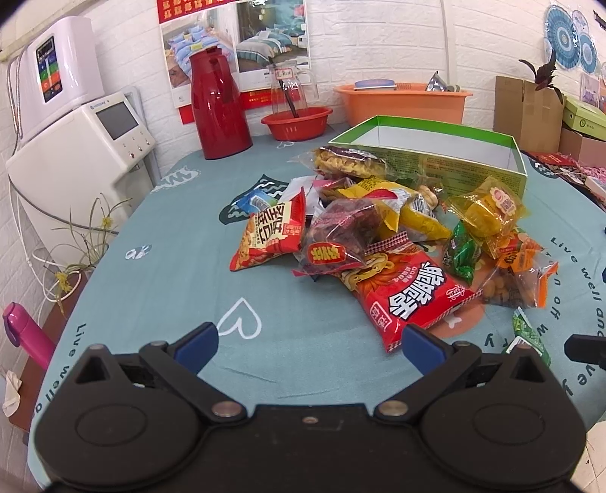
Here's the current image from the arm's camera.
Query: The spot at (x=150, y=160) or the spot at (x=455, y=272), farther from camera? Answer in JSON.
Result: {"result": "spot at (x=150, y=160)"}
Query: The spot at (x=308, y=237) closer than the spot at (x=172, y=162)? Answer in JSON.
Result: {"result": true}
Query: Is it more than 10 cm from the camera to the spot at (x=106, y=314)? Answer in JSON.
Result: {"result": true}
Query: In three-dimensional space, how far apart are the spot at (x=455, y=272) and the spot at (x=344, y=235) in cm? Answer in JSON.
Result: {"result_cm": 11.2}
